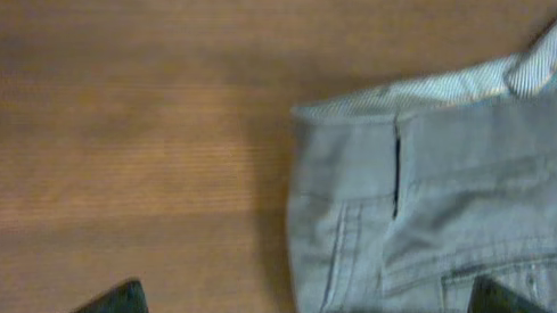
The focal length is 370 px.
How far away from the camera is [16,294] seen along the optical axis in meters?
0.180

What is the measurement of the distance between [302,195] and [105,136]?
0.341ft

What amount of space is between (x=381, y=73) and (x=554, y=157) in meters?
0.127

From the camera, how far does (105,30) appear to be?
20.3 cm

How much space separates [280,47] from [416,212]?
0.399ft

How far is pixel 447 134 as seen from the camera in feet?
0.708

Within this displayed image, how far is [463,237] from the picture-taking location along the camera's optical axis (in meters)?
0.206

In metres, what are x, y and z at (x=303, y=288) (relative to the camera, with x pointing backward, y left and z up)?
(-0.178, -0.012, -0.064)

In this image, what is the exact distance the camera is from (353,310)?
0.183 metres

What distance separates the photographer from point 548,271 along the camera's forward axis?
0.681 ft

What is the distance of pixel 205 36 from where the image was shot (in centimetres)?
20.8

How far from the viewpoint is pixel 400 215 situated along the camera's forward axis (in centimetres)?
19.3

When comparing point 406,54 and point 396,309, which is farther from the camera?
point 406,54

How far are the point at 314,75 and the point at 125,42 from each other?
0.335 ft

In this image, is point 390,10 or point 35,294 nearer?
point 35,294

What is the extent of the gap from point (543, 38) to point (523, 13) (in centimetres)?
2.2

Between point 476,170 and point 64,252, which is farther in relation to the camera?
point 476,170

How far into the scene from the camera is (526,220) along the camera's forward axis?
213mm

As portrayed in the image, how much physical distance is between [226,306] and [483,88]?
0.655 feet

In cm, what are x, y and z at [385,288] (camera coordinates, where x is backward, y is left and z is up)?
(-19.2, -5.8, -7.1)

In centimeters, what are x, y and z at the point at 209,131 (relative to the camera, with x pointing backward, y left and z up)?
(-20.1, 3.6, 1.3)
